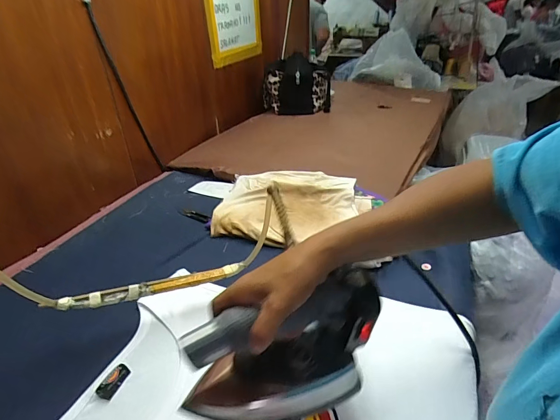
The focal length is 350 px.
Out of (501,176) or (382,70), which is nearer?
(501,176)

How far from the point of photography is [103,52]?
0.80 meters

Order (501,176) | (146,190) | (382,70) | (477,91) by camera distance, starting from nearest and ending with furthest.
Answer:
1. (501,176)
2. (146,190)
3. (382,70)
4. (477,91)

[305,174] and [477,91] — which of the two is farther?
[477,91]

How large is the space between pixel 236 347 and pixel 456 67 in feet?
8.49

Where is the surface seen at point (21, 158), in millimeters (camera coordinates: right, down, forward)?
(-510, -102, 687)

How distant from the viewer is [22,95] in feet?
2.16

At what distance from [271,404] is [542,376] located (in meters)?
0.24

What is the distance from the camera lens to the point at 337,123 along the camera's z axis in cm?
142.3

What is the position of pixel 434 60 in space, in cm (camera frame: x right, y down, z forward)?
(105.0, -101.8, 236.5)

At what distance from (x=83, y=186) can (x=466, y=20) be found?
2.56 metres

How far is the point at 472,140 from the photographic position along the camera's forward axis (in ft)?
6.03

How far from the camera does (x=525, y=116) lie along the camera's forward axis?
7.547 ft

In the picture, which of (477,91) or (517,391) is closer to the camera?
(517,391)

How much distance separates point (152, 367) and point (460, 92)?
2.51m

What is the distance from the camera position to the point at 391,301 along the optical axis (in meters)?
0.56

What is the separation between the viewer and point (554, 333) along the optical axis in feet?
0.78

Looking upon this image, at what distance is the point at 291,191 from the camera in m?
0.82

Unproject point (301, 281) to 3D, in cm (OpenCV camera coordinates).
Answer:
(1.9, 6.2, 30.2)

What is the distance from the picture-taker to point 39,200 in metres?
0.73

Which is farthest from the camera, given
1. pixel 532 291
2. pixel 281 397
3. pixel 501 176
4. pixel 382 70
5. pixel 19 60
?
pixel 382 70

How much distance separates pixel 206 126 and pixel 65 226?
1.958ft

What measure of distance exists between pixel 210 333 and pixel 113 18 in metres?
0.85
